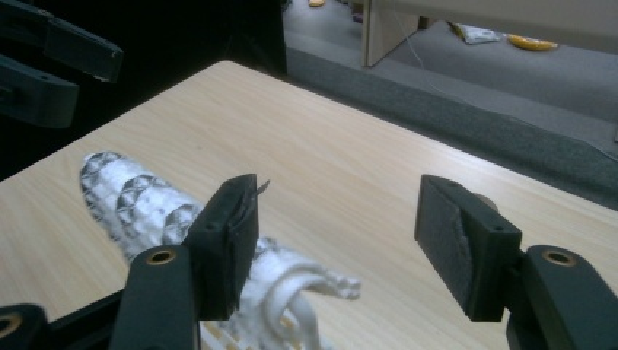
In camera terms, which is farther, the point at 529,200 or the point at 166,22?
the point at 166,22

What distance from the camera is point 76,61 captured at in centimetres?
20.2

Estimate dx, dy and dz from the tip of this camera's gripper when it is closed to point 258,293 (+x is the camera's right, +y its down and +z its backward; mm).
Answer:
(-27, 35, -3)

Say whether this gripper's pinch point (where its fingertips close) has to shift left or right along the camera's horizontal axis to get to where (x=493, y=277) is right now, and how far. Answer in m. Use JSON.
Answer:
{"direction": "right", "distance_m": 0.032}

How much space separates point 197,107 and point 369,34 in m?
1.32

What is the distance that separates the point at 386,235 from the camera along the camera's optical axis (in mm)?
344

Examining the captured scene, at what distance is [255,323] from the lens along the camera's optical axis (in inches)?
4.65

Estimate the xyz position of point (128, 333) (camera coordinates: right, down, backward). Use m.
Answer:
(-0.027, 0.024, -0.048)

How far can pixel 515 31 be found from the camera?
124.5cm

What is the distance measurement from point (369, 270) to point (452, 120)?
4.182 ft

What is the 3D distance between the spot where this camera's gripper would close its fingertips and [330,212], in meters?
0.26

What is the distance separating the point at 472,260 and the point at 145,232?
0.447 ft

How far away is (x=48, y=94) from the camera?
0.465 ft

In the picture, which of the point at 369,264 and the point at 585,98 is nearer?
the point at 369,264

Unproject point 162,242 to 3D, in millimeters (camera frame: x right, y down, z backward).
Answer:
(-64, 30, -140)

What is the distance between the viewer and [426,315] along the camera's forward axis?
0.936ft

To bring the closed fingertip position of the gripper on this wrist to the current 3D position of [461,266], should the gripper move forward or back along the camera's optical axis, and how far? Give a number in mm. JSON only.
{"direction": "back", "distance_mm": 36}

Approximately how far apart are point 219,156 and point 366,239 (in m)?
0.24

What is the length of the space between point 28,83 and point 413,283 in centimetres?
31.7

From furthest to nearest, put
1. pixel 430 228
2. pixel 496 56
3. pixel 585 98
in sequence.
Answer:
pixel 496 56 > pixel 585 98 > pixel 430 228

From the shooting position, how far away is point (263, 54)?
1473 millimetres

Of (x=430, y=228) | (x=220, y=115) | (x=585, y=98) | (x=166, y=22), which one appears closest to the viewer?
(x=430, y=228)

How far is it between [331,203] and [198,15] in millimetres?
1191

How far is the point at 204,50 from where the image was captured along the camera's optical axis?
1.35 meters

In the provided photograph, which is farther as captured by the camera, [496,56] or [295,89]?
[496,56]

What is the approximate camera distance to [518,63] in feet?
5.45

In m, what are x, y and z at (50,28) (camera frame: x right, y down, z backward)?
(-0.154, -0.088, -0.188)
